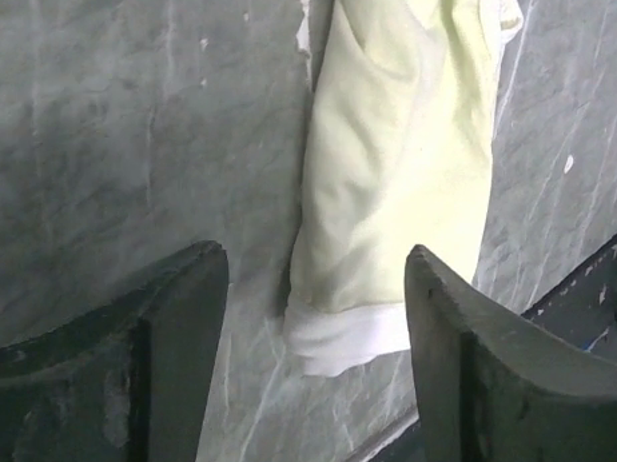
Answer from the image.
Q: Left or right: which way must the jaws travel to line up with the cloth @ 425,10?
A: My answer: right.
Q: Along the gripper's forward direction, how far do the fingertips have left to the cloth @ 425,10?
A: Around 5.9 cm to go.
